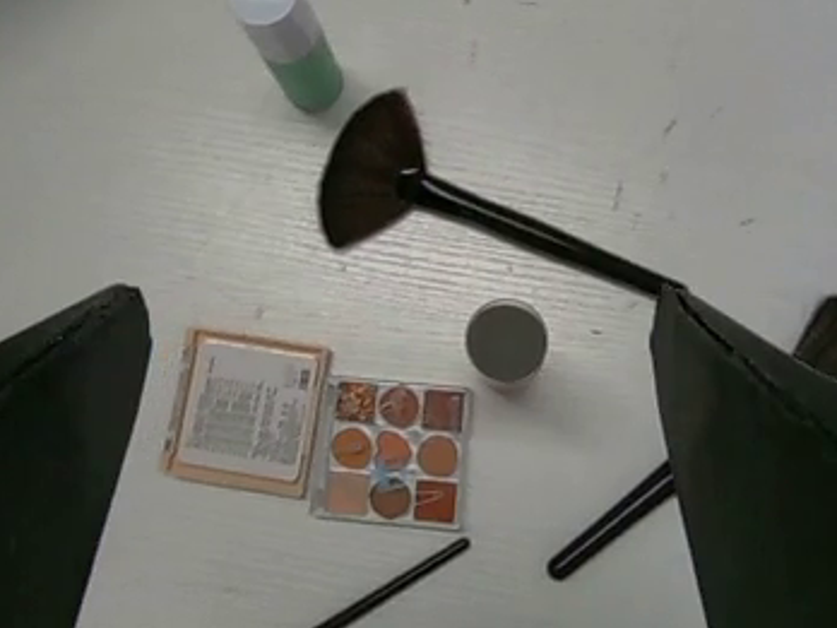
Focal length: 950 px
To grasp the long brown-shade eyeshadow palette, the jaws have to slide left.
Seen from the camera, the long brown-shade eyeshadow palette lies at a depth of 44.6 centimeters.
